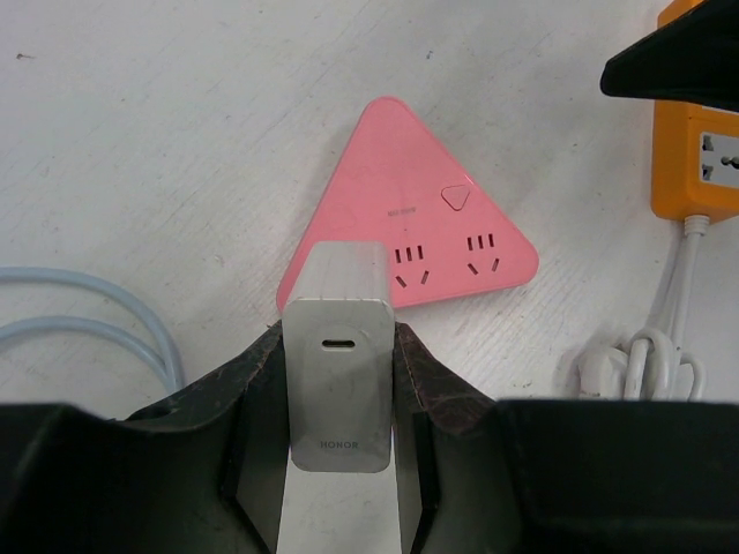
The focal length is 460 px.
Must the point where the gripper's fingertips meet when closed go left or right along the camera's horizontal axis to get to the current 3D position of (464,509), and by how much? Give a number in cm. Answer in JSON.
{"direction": "right", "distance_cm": 1.8}

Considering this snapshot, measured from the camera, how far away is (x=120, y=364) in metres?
0.261

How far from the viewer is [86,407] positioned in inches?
10.07

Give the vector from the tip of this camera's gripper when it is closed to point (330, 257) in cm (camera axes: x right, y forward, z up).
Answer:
(-0.4, -0.2, 2.4)

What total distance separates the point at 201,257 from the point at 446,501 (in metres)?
0.244

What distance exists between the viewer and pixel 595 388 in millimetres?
256

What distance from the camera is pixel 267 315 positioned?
0.273 metres

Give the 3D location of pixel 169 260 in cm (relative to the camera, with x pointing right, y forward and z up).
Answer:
(-11.5, 27.2, 1.3)

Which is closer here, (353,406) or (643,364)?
(353,406)

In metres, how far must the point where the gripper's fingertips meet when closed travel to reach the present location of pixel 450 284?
0.120

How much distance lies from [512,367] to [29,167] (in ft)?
1.050

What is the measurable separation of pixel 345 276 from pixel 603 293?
0.232 m

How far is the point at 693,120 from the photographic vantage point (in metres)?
0.283

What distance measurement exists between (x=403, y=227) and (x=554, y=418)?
0.220 meters

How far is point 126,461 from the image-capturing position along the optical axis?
0.047 m

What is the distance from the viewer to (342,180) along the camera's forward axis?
0.244 metres

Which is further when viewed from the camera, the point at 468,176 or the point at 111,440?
the point at 468,176

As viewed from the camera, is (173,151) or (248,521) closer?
(248,521)

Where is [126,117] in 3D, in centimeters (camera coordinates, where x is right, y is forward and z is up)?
(-14.7, 28.1, 10.3)

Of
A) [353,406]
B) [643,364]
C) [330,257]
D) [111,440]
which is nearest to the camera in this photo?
[111,440]

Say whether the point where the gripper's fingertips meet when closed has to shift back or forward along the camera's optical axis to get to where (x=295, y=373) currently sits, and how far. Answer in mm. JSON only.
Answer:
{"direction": "back", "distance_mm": 30}

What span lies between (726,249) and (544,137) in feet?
0.482

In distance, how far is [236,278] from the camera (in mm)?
274

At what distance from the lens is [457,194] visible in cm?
25.2

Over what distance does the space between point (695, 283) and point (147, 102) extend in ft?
1.240

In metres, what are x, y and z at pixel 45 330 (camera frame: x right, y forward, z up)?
(-0.183, 0.260, -0.029)

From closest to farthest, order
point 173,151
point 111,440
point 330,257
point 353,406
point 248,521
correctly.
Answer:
point 111,440
point 248,521
point 353,406
point 330,257
point 173,151
